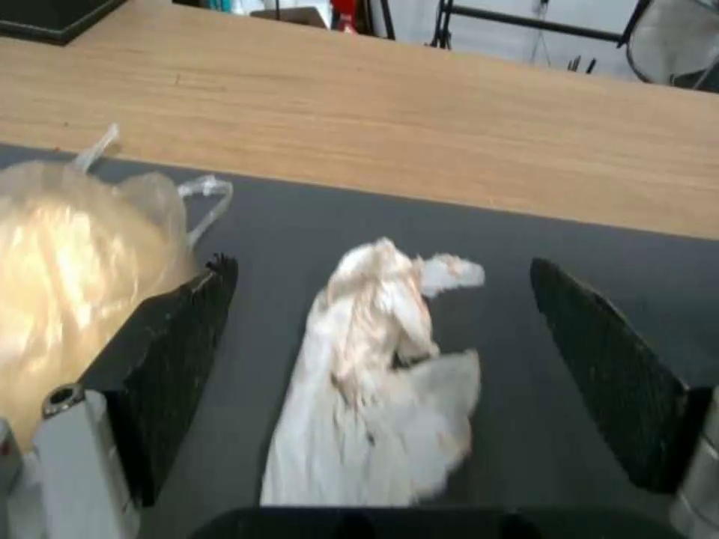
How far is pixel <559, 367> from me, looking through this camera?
17.4 cm
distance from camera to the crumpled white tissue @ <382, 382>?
13.5 cm
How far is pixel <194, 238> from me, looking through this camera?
18.8 cm
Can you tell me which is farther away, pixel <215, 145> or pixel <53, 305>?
pixel <215, 145>
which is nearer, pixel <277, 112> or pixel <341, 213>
pixel <341, 213>
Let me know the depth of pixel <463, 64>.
37.7 cm
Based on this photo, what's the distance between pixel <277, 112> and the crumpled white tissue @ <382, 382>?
19.7 cm
